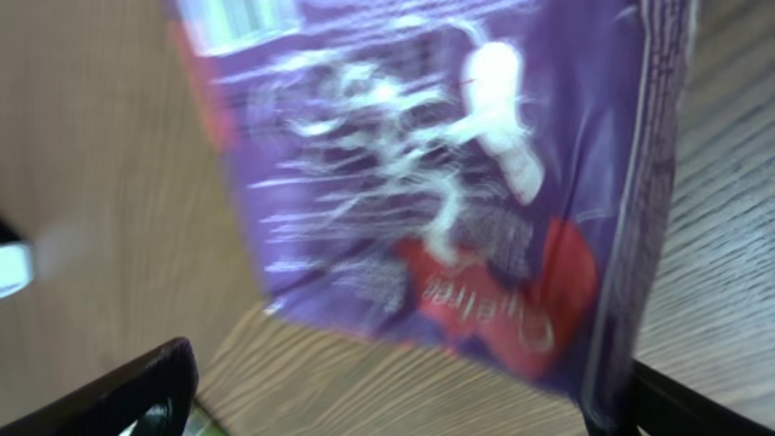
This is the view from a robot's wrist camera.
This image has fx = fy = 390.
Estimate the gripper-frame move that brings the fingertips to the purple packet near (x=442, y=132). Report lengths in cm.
right: 2.2, up: 3.9, forward: 7.5
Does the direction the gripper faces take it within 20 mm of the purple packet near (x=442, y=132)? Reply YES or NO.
NO
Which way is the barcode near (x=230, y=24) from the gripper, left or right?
left
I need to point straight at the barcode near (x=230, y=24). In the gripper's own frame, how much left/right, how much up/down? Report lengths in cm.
left: 6.6, up: 7.6
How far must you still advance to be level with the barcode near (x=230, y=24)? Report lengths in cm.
11.1
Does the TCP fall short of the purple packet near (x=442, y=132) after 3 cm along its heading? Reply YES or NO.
YES
